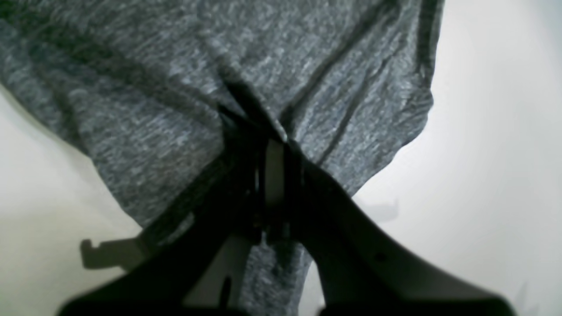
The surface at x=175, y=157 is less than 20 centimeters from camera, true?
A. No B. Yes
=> B.
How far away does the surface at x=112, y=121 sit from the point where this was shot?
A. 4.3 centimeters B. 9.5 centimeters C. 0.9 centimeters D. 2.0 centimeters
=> B.
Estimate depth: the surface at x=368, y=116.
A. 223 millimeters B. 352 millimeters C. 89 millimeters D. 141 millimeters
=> D.
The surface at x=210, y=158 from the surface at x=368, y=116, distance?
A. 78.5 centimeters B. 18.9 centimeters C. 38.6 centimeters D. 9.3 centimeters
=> D.
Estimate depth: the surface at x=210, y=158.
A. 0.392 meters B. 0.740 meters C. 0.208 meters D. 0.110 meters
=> D.
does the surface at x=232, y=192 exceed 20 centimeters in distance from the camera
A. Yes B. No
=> B.
